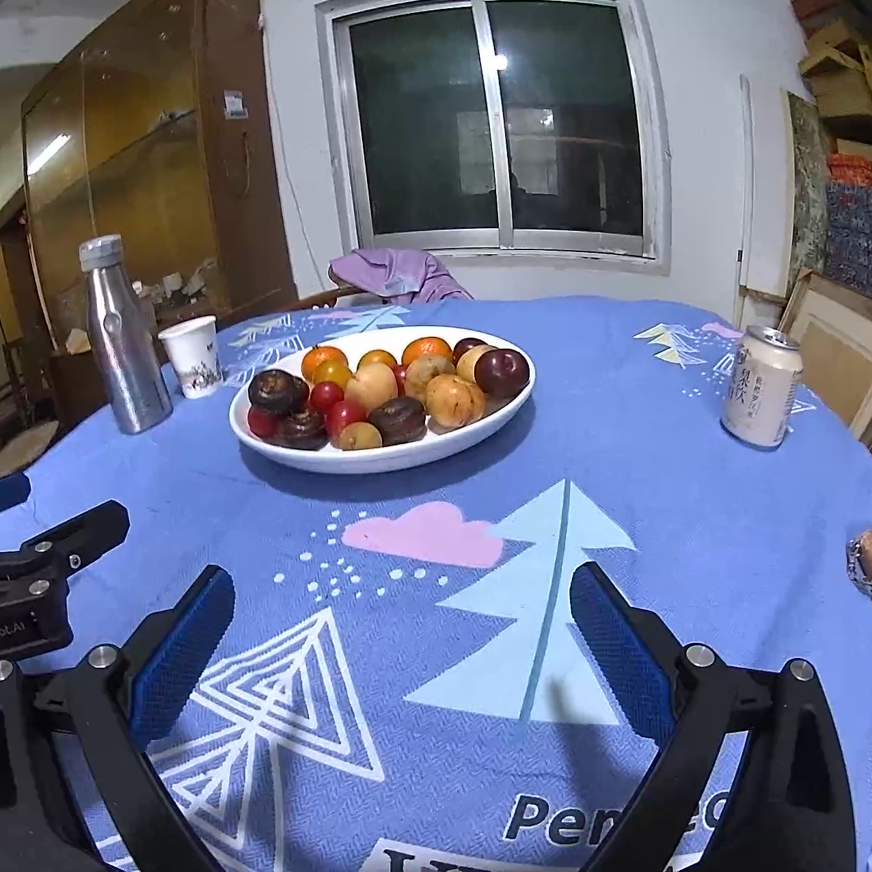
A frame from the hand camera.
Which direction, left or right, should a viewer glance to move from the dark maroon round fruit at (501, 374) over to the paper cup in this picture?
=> Left.
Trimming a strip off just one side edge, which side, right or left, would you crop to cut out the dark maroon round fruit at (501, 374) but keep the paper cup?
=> Right.
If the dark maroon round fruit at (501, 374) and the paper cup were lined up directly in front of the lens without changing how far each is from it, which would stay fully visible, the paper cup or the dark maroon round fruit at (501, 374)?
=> The dark maroon round fruit.
